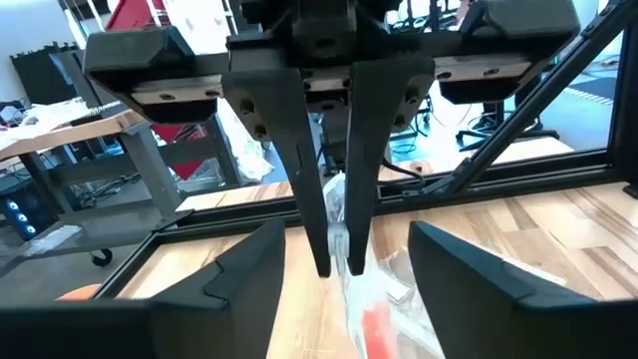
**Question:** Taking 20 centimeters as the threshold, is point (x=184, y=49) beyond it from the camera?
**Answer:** no

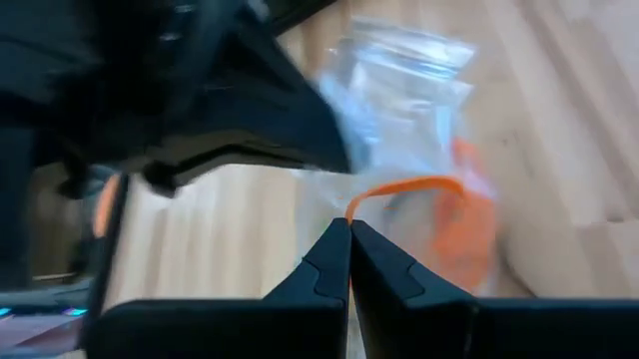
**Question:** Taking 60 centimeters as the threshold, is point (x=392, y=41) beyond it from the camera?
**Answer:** no

